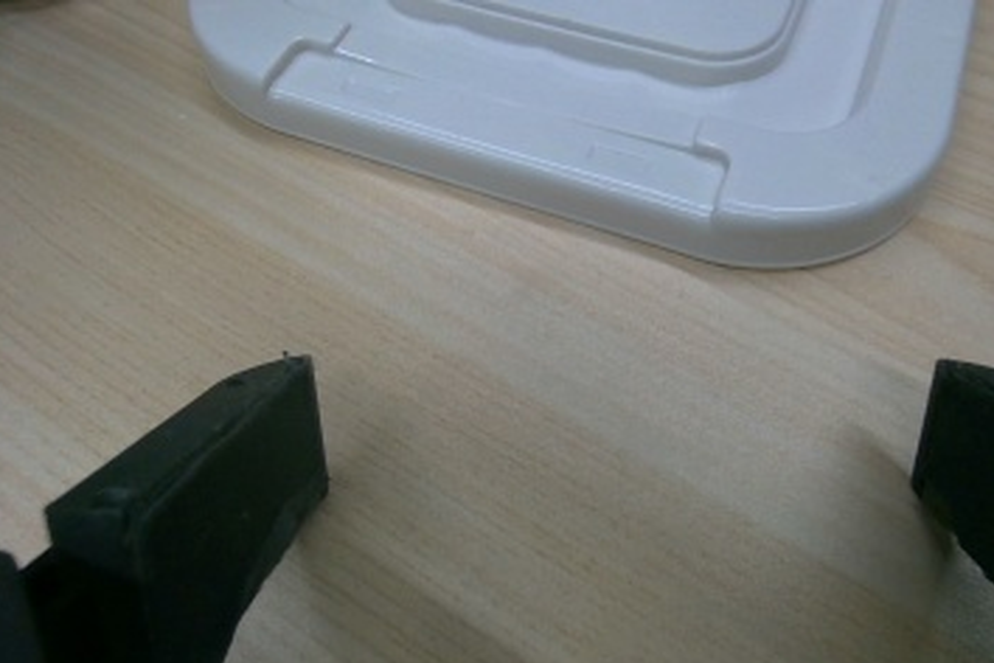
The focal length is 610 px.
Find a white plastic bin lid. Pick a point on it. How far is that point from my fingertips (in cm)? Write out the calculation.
Where the fingertips would meet: at (611, 372), depth ≈ 11.2 cm
White plastic bin lid: at (723, 127), depth ≈ 11.4 cm
Forward = object depth - fingertip depth = 11.4 - 11.2 = 0.2 cm
Right of the fingertips ≈ 2.1 cm
Down from the fingertips ≈ -4.6 cm
Straight-line distance = √(forward² + right² + down²) = √(0.2² + 2.1² + (-4.6)²) = 5.1 cm
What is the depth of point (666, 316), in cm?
11.0
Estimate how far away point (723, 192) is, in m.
0.108
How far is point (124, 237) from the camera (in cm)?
11.9
